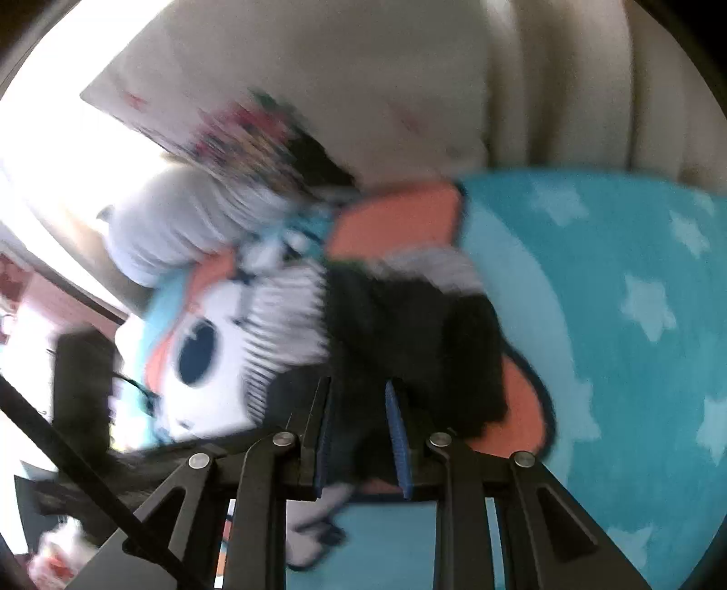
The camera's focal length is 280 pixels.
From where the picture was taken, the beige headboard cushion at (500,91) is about 0.17 m away.
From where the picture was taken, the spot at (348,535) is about 0.13 m away.
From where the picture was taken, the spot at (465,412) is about 0.11 m away.
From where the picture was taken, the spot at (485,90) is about 0.17 m away.
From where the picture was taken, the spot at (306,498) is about 0.06 m away.
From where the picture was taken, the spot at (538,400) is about 0.12 m away.
